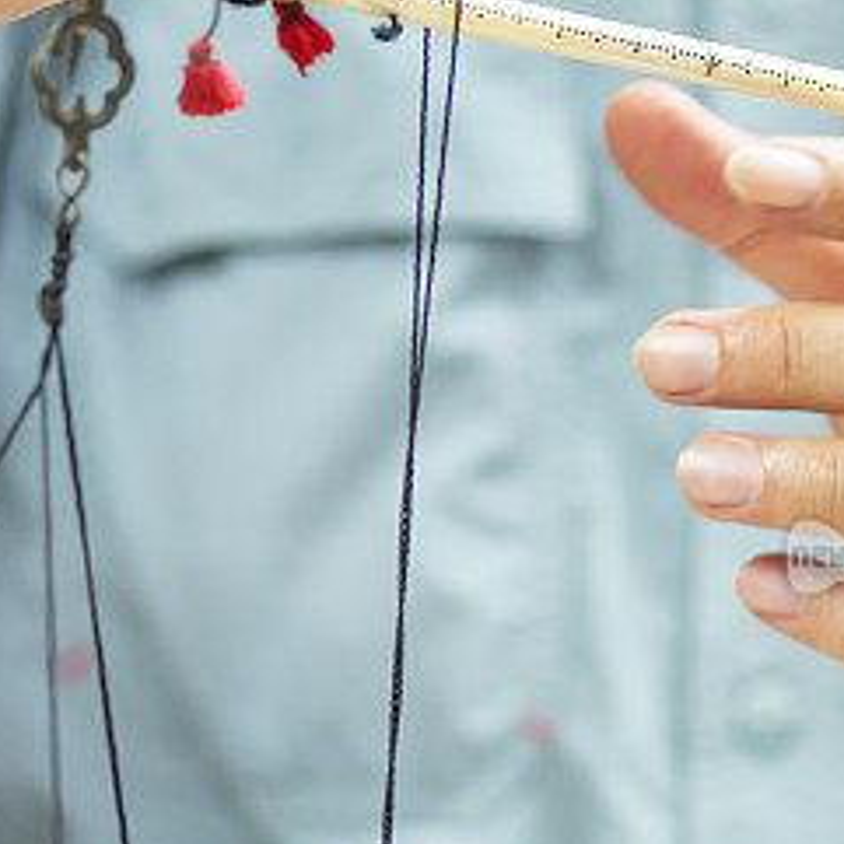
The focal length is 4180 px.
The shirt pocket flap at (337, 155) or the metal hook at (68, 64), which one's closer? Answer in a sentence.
From the camera's viewpoint, the closer of the metal hook at (68, 64) and the shirt pocket flap at (337, 155) is the metal hook.

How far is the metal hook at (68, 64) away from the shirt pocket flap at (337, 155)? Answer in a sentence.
The distance separating the metal hook at (68, 64) and the shirt pocket flap at (337, 155) is roughly 163 mm.

